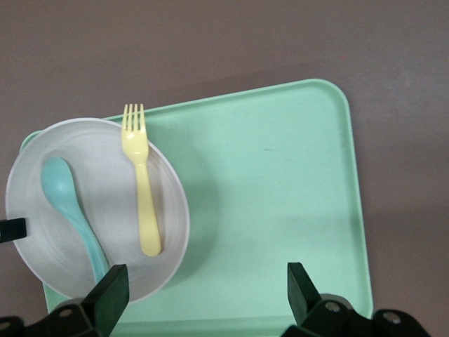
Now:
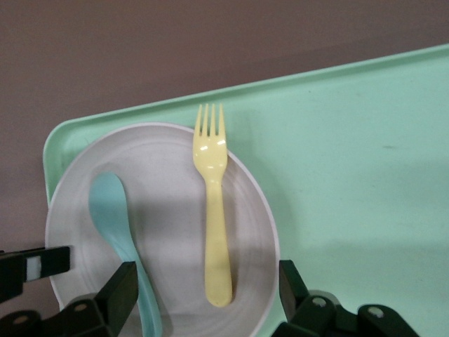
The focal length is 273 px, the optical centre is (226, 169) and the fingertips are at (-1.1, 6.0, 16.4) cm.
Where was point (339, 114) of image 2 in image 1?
[234, 125]
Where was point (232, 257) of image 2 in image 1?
[160, 221]
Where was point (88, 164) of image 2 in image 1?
[38, 150]
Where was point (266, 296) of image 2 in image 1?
[182, 246]
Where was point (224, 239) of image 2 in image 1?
[151, 207]
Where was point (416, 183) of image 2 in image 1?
[284, 174]
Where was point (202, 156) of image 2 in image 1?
[129, 145]
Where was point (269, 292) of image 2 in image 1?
[183, 243]
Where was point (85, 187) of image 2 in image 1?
[37, 168]
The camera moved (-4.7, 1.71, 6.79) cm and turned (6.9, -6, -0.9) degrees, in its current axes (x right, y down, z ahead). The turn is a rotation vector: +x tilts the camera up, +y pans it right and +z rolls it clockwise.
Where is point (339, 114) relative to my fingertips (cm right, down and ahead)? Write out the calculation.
In image 1: (234, 125)
Lens distortion: small
Corrected for the turn = (234, 125) rotated by (-6.9, 6, 0.9) degrees = (263, 158)
Parallax in x = 263 − 339 = -76 px
Pixels from centre = 263 − 226 = 37 px
Depth = (focal length × move right − pixels from centre × move ahead) ÷ parallax = (273 × (-4.7) − 37 × 6.79) ÷ (-76) = (-1283.1 − 251.23) ÷ (-76) = -1534.33 ÷ (-76) = 20.2 cm
Right of the camera = (x − centre x) × depth ÷ focal length = (339 − 226) × 20.2 ÷ 273 = 8.4 cm
Down from the camera = (y − centre y) × depth ÷ focal length = (114 − 169) × 20.2 ÷ 273 = -4.1 cm
Offset = (right, down, depth) − fingertips = (8.4, -4.1, 20.2) − (-1.1, 6.0, 16.4) = (9.5, -10.1, 3.8) cm
Is that point where the fingertips would close? no
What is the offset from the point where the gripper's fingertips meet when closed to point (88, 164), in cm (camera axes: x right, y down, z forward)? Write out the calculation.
In image 1: (38, 150)
Lens distortion: small
Corrected for the turn = (38, 150) rotated by (-6.9, 6, 0.9) degrees = (78, 181)
Parallax in y = 181 − 164 = 17 px
Pixels from centre = 181 − 169 = 12 px
Depth = (focal length × move down − pixels from centre × move ahead) ÷ parallax = (273 × 1.71 − 12 × 6.79) ÷ 17 = (466.83 − 81.48) ÷ 17 = 385.35 ÷ 17 = 22.7 cm
Right of the camera = (x − centre x) × depth ÷ focal length = (88 − 226) × 22.7 ÷ 273 = -11.5 cm
Down from the camera = (y − centre y) × depth ÷ focal length = (164 − 169) × 22.7 ÷ 273 = -0.4 cm
Offset = (right, down, depth) − fingertips = (-11.5, -0.4, 22.7) − (-1.1, 6.0, 16.4) = (-10.4, -6.4, 6.3) cm
Is that point where the fingertips would close? no
